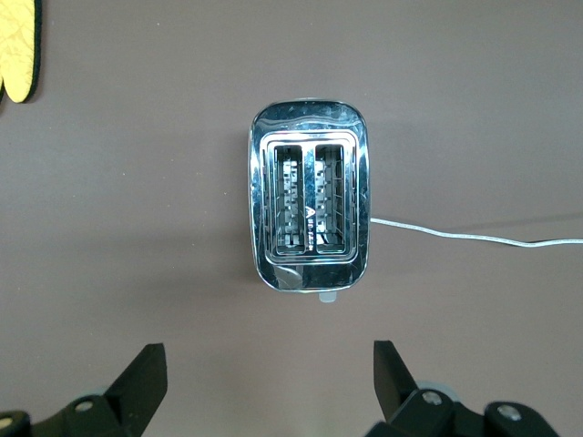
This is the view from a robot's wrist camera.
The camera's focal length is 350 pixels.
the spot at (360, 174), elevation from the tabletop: 0.176 m.
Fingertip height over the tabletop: 0.462 m.
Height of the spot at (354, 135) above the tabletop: 0.179 m.
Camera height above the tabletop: 0.619 m.
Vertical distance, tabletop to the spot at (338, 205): 0.153 m.
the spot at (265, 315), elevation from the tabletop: 0.000 m.
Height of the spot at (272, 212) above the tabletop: 0.177 m.
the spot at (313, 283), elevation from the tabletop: 0.179 m.
